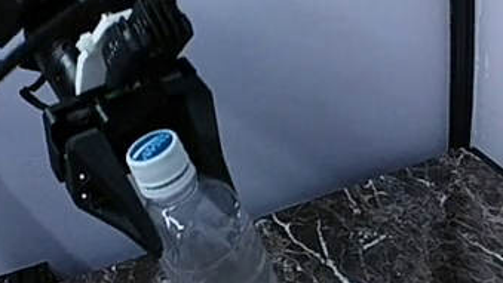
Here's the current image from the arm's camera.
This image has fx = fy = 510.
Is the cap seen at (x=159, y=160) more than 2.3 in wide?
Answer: no
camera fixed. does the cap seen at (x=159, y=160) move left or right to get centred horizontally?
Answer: right
